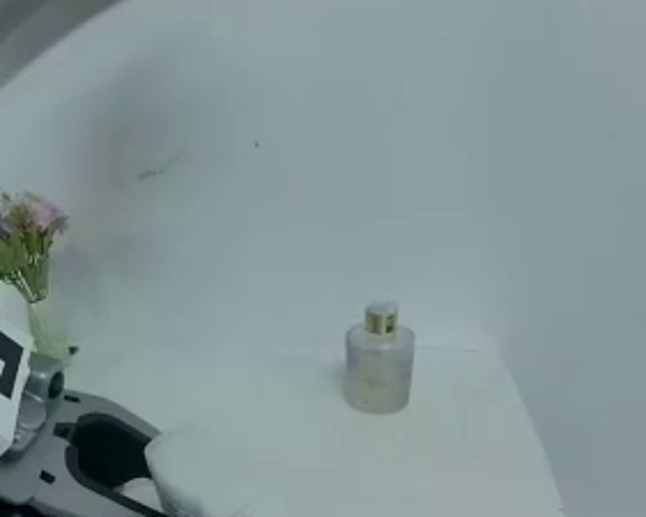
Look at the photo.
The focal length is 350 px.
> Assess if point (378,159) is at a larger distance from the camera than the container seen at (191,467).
Yes
